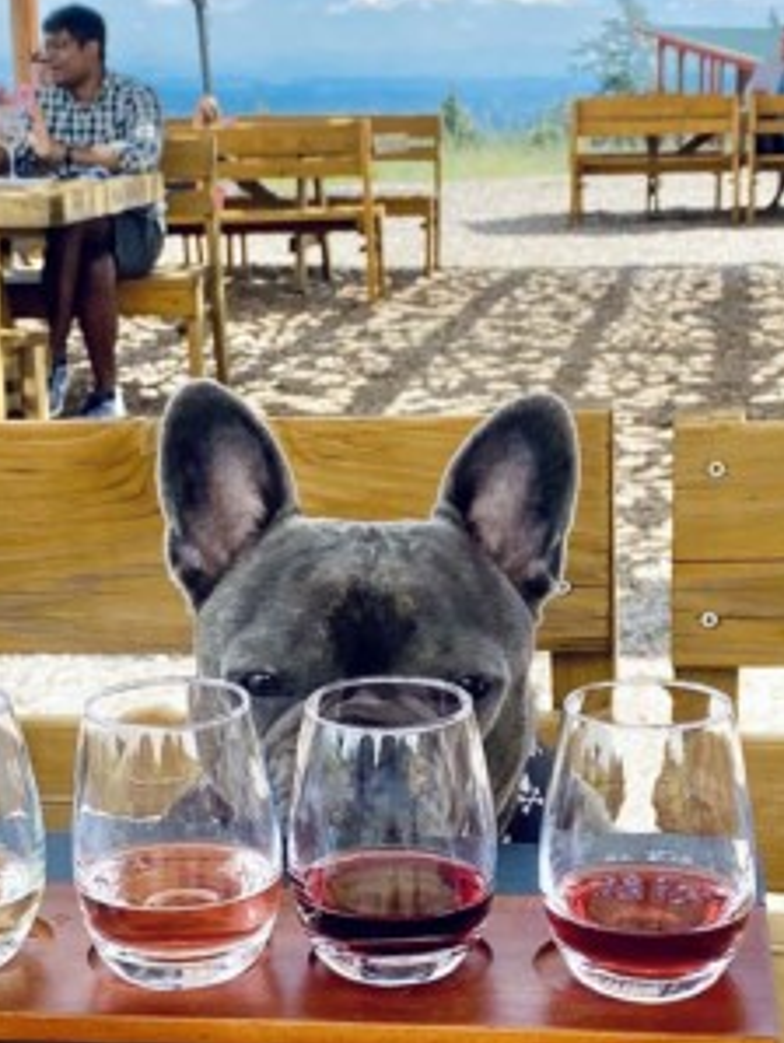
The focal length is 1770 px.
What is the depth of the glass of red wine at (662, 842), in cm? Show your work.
Edge pixels: (648, 677), (648, 1006)
Actual size ≈ 16.5 cm
Apparent size = 1006 - 677 = 329 px
Distance from the camera = focal length · actual size / apparent size = 1770 · 16.5 / 329 = 88.8 cm
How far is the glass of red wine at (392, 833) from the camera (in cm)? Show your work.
Edge pixels: (390, 678), (390, 988)
Actual size ≈ 15.4 cm
Apparent size = 988 - 678 = 310 px
Distance from the camera = focal length · actual size / apparent size = 1770 · 15.4 / 310 = 87.9 cm
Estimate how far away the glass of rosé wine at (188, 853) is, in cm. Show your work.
Edge pixels: (176, 676), (176, 990)
Actual size ≈ 15.9 cm
Apparent size = 990 - 676 = 314 px
Distance from the camera = focal length · actual size / apparent size = 1770 · 15.9 / 314 = 89.6 cm
